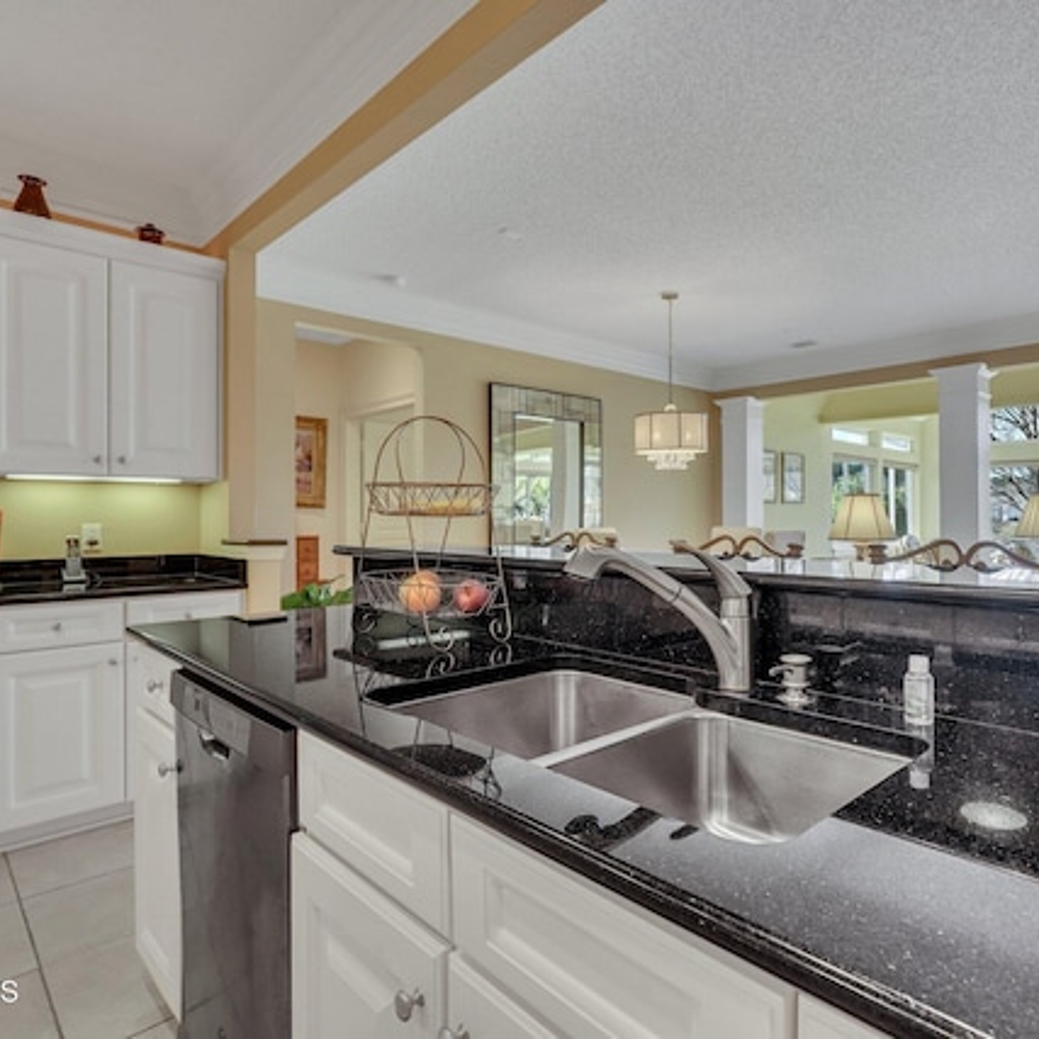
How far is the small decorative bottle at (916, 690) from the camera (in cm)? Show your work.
Edge pixels: (919, 653), (919, 726)
True span ≈ 10.3 cm
Apparent span = 726 − 653 = 73 px
Focal length ≈ 720 px
Distance from the camera = focal length × true span / apparent span = 720 × 10.3 / 73 = 101.6 cm
